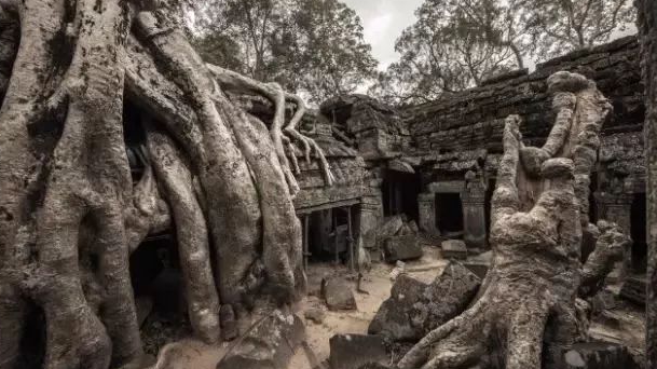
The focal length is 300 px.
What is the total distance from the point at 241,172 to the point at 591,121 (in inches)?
141

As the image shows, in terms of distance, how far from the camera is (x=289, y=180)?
399 cm

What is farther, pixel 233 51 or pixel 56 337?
pixel 233 51

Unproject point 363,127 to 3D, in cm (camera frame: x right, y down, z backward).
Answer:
(99, -161, -845)

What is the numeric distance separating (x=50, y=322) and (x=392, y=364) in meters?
2.80

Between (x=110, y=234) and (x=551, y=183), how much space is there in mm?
3848

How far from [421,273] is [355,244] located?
143cm

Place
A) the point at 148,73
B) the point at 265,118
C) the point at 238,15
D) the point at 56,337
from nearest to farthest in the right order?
the point at 56,337 < the point at 148,73 < the point at 265,118 < the point at 238,15

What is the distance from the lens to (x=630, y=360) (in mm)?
1904

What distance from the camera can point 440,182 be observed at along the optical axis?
7.95 m

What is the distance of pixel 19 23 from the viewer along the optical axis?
2756mm

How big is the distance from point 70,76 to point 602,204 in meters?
7.73

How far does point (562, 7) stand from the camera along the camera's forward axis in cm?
1181

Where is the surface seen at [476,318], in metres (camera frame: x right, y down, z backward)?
(1.22, 1.11, -2.44)

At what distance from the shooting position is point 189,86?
3283mm

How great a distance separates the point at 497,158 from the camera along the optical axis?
7.14 meters

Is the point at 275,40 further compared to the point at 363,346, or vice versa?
the point at 275,40

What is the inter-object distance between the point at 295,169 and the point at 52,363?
122 inches

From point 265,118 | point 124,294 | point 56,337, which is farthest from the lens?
point 265,118

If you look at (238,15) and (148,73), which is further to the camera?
(238,15)

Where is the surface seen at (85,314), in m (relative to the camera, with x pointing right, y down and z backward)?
(-1.91, 1.02, -2.32)

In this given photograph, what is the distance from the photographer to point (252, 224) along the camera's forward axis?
3.39m

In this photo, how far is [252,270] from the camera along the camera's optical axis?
344 centimetres
